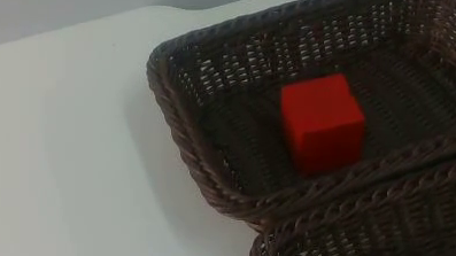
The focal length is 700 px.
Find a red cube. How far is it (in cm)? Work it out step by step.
Location: (323, 116)
Edge pixels: (286, 133), (363, 115)
Size in the image = √((363 − 286)² + (133 − 115)²) = 79 px
Actual size ≈ 5.7 cm
Distance = focal length × actual size / size in the image = 700 × 5.7 / 79 = 50.5 cm
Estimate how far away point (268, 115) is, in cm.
58.5
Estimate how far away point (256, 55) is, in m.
0.591
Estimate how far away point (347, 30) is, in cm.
61.1
